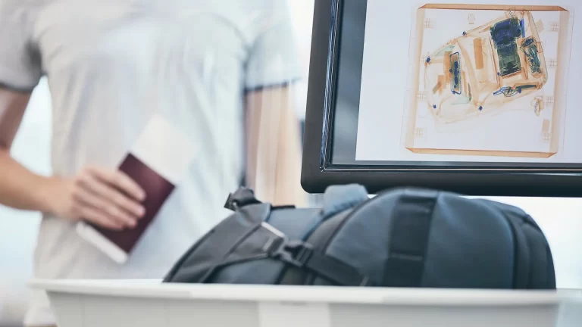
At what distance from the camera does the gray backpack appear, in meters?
0.945 m
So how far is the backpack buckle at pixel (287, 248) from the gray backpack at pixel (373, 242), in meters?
0.100 m
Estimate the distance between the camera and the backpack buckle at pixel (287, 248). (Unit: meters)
0.954 m
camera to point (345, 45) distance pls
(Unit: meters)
1.135 m
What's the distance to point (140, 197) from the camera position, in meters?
1.226 m
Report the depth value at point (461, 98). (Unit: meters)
1.098 m
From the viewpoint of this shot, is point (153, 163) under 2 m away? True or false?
True
